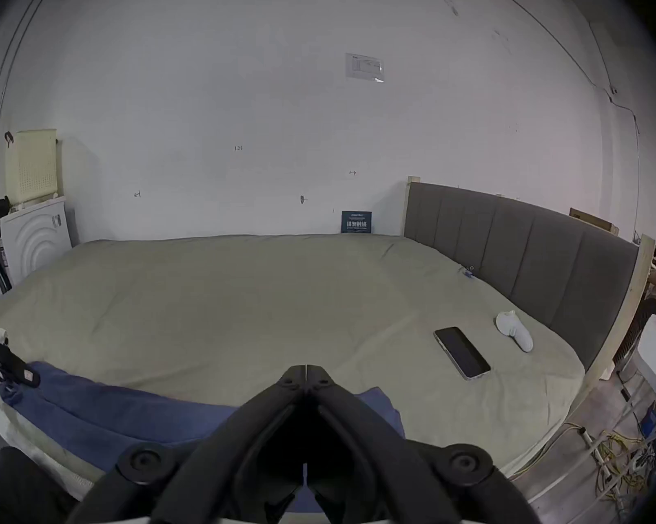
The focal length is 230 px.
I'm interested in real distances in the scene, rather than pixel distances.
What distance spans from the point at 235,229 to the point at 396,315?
984 mm

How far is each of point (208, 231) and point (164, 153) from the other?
52.5 cm

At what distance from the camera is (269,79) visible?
3.069ft

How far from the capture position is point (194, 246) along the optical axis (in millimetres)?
954

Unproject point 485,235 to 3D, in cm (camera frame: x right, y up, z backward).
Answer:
(52.3, 8.8, -65.6)

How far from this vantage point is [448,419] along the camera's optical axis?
0.896 ft

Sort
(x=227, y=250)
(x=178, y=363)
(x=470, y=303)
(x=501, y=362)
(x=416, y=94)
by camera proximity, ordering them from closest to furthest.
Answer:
1. (x=178, y=363)
2. (x=501, y=362)
3. (x=470, y=303)
4. (x=227, y=250)
5. (x=416, y=94)

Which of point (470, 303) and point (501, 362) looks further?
point (470, 303)

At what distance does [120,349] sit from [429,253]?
1036 mm

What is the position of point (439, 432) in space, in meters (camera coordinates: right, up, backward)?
(0.169, -0.246, -0.255)

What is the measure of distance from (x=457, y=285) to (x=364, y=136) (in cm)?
91.4

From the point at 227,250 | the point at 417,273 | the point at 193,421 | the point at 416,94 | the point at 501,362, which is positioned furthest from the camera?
the point at 416,94

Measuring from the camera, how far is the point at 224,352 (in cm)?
38.1

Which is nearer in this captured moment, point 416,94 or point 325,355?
point 325,355

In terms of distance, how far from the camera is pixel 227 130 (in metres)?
0.998

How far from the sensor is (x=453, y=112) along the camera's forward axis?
44.73 inches

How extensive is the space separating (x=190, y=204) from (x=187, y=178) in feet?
0.472

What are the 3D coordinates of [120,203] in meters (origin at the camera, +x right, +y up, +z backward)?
(-1.234, 0.366, -0.990)

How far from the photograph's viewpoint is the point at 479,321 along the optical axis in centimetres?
49.5

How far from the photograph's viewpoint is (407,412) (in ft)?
0.962

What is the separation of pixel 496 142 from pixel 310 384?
1.913 metres

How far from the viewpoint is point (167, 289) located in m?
0.558

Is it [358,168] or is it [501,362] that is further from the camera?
[358,168]
